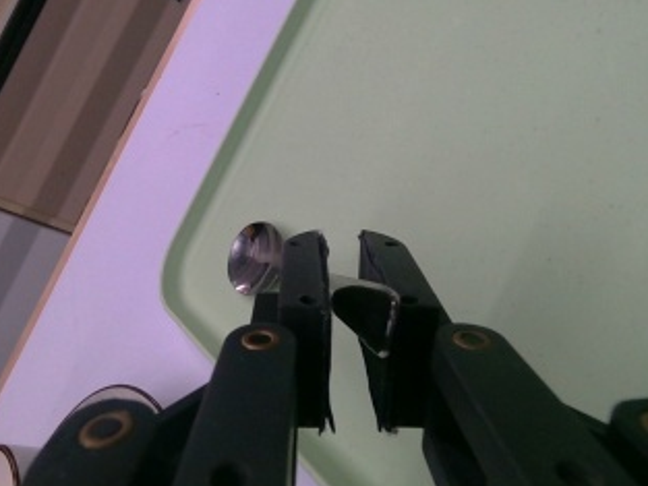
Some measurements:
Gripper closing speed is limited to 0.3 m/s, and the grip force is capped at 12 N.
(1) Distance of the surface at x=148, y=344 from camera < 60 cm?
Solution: Yes.
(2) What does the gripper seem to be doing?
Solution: Picking up or placing a spoon
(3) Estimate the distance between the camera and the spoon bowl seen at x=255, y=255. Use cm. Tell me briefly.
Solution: Somewhere near 20.6 cm.
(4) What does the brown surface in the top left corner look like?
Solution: It has lighter and darker brown stripes or bands running across it.
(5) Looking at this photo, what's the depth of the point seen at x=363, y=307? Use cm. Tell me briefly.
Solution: About 8.8 cm from the camera.
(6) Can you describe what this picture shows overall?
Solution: A black two-fingered gripper is reaching over a pale green tray with a rounded corner, where a shiny metal spoon lies by its fingers. The tray sits on a light purple-looking surface, with a striped brown area beyond its edge. Parts of round-rimmed objects can be seen at the lower left.
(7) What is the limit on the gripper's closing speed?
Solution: The gripper's closing speed is limited to 0.3 m/s.
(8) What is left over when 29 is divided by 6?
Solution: A remainder of 5
